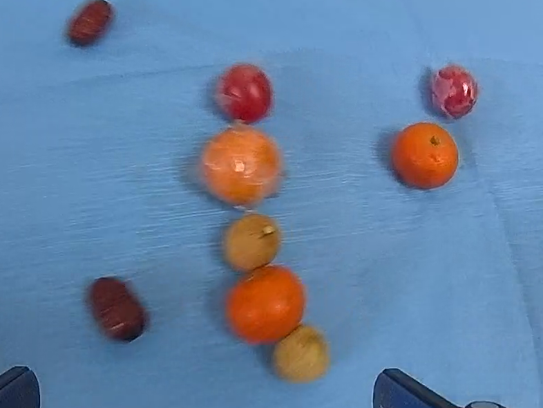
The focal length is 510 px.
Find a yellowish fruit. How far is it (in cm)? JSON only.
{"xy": [302, 359], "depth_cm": 22.0}
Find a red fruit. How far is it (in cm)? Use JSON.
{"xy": [245, 93], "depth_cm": 25.8}
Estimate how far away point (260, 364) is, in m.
0.234
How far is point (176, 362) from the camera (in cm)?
23.2
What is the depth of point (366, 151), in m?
0.274
